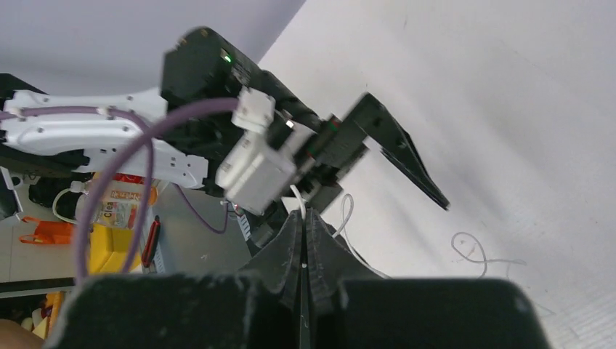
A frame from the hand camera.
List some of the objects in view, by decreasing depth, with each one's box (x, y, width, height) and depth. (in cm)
- orange plastic object: [19, 217, 54, 28], 241.8 cm
- clear plastic bottle: [76, 180, 82, 49], 95.7 cm
- red pen: [142, 215, 19, 53], 94.2 cm

